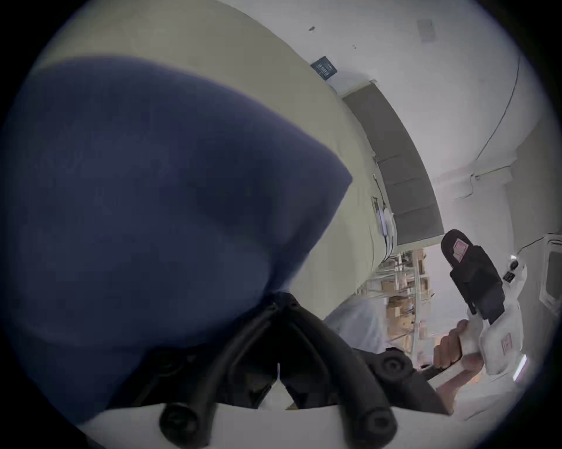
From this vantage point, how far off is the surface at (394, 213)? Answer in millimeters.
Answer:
762 millimeters, roughly.
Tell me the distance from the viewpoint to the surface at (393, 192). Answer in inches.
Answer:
Somewhere near 30.1 inches.
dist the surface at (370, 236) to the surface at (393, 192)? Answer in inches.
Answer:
approx 22.0 inches
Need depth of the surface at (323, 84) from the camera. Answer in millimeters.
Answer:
That's 602 millimeters.
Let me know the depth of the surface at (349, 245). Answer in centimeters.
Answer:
Somewhere near 28.9 centimeters.
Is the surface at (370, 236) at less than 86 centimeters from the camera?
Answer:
yes
